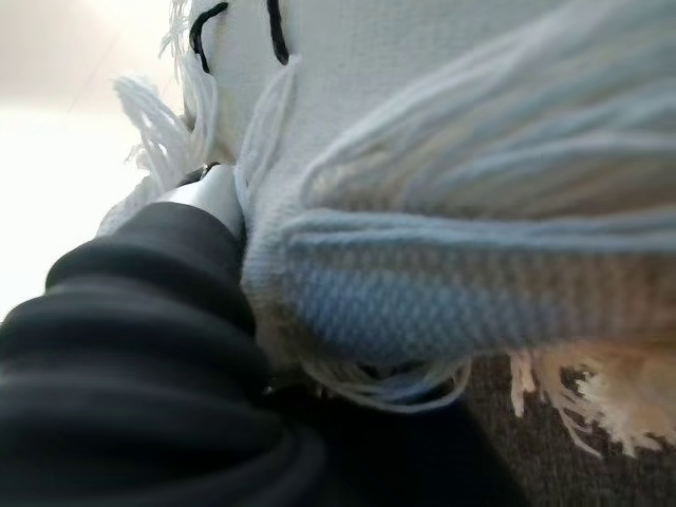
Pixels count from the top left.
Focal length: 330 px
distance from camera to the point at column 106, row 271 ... 1.9 inches
